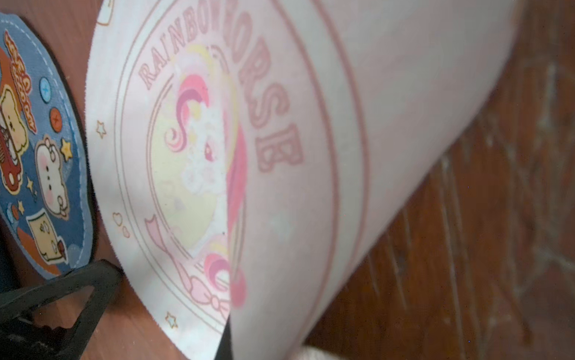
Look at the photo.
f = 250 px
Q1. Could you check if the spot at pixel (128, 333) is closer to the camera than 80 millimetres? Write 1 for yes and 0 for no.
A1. 0

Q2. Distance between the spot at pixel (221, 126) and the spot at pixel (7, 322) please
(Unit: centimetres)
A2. 17.7

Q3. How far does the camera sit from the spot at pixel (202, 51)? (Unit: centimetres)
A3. 7.8

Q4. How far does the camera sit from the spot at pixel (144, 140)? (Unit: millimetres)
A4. 101

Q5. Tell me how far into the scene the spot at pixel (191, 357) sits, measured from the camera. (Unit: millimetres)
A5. 118

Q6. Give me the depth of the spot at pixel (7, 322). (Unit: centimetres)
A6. 12.4

